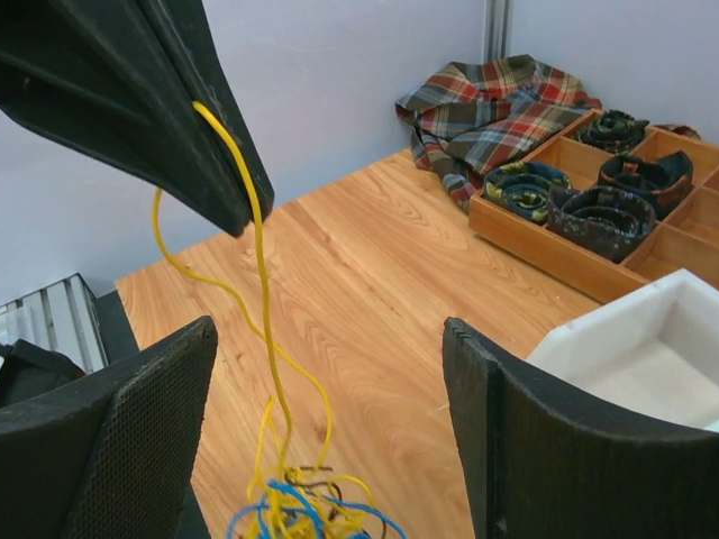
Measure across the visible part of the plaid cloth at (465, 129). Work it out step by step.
True span ≈ 25.9 cm
Opposite edges: (418, 165), (548, 66)
Span in the image = √((548 - 418)² + (165 - 66)²) = 163 px
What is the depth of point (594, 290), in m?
0.485
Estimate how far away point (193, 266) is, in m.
0.624
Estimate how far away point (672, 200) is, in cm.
49.1
